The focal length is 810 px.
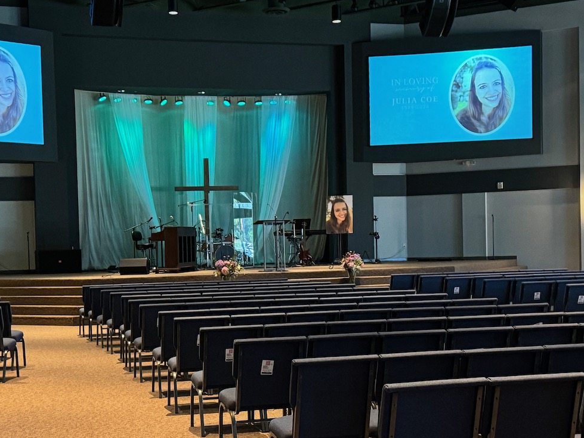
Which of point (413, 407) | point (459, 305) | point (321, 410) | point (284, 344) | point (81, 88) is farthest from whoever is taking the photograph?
point (81, 88)

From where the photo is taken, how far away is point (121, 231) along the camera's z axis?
19.2 m

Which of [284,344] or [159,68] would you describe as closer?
[284,344]

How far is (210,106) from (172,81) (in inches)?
91.2

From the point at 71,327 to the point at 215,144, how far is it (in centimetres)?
881

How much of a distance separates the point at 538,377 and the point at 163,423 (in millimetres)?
3279

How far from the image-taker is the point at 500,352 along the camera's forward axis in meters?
3.78

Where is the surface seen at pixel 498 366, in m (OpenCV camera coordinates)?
(0.97, 0.69, 3.81)

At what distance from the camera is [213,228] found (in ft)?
67.0

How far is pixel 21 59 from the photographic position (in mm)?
16630

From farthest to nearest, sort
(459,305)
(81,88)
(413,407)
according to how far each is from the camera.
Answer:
(81,88) > (459,305) > (413,407)

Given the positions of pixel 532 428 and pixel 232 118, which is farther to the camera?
pixel 232 118

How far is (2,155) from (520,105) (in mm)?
11343

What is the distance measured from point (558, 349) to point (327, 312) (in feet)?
7.41

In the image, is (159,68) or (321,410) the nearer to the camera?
(321,410)

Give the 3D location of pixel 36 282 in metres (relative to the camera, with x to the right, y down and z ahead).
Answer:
(-4.64, 1.15, 14.41)

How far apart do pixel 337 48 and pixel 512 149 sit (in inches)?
186

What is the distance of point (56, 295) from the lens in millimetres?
13837

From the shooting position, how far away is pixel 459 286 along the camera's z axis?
10.1m

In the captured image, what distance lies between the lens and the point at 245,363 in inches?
172

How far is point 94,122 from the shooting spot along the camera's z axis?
1913 centimetres

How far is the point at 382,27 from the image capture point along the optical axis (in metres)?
19.9

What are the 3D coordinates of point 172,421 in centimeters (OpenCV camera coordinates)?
(-86, 145, 568)
